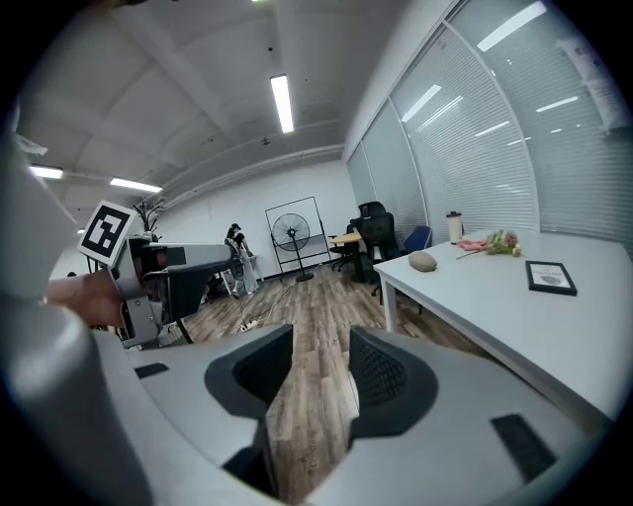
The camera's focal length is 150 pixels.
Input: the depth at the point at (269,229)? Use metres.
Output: 3.448 m
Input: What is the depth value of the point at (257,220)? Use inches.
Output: 134.1 in
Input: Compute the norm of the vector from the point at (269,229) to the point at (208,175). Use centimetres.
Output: 223.8 cm
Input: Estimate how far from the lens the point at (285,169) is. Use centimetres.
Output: 329.8 cm
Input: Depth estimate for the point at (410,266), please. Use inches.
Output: 23.9 in
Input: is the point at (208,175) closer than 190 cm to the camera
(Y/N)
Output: N
